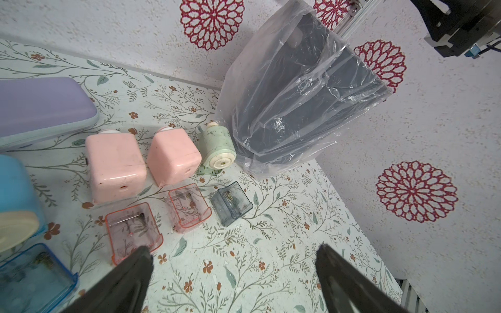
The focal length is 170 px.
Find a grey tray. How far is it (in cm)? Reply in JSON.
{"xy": [231, 203], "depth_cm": 33.1}
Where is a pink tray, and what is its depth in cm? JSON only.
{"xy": [132, 230], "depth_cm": 23.4}
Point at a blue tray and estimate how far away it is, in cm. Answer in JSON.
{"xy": [32, 273], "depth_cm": 17.2}
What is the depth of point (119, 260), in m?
0.21
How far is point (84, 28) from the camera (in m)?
0.35
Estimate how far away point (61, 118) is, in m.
0.23
